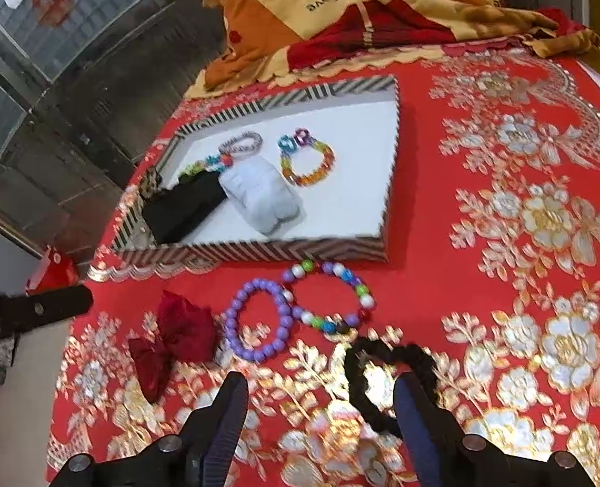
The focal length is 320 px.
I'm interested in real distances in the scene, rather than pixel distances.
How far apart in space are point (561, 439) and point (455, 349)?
0.325 feet

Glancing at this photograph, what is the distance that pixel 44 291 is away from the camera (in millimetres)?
130

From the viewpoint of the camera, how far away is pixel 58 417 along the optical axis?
0.962 feet

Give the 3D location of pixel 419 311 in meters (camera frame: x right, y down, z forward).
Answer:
(0.083, 0.046, 0.211)

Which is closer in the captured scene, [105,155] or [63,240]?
[105,155]

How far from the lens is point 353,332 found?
0.724 feet

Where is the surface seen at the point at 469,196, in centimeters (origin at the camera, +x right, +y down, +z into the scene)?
(14.1, -4.4, 24.6)

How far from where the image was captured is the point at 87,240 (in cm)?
181.6

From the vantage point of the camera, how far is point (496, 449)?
59mm

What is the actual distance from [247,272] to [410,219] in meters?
0.149

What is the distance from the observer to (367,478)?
16.0 centimetres

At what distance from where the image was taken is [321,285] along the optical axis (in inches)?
9.91

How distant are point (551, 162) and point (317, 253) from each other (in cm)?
23.8

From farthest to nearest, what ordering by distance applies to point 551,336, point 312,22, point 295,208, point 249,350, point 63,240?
1. point 63,240
2. point 312,22
3. point 295,208
4. point 249,350
5. point 551,336

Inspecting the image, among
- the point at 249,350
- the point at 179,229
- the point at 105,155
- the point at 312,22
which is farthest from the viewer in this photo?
the point at 105,155

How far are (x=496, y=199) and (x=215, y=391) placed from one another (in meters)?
0.282

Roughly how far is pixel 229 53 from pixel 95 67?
56.3 cm

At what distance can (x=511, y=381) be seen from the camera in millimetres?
158

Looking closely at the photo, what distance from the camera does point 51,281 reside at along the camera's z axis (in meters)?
1.906

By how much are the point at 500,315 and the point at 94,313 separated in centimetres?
45.0

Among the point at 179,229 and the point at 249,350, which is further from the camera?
the point at 179,229

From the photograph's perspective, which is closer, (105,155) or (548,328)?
(548,328)

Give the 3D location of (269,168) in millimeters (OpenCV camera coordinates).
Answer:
(-28, -69, 292)
